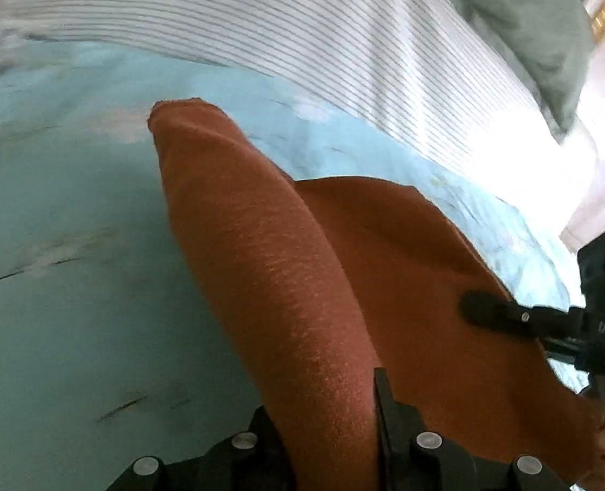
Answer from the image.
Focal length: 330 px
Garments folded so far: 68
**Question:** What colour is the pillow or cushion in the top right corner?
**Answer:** Greyish green

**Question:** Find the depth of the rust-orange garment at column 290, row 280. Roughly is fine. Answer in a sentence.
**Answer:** The depth of the rust-orange garment at column 290, row 280 is 95 mm.

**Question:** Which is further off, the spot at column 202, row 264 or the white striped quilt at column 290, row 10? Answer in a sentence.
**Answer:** Between the spot at column 202, row 264 and the white striped quilt at column 290, row 10, the greater distance from the camera belongs to the white striped quilt at column 290, row 10.

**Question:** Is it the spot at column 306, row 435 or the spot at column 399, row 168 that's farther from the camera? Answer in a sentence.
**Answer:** Given the spot at column 306, row 435 and the spot at column 399, row 168, the farther one from the lens is the spot at column 399, row 168.

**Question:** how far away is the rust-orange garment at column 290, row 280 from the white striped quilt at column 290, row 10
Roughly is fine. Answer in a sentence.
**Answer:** Taking depth into account, the white striped quilt at column 290, row 10 and the rust-orange garment at column 290, row 280 are 395 mm apart.

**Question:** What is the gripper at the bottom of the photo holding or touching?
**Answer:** It is holding a piece of rust-orange fabric.

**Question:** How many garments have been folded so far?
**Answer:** 68 garments

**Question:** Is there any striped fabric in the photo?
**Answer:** Yes, there is white fabric with thin stripes near the top.

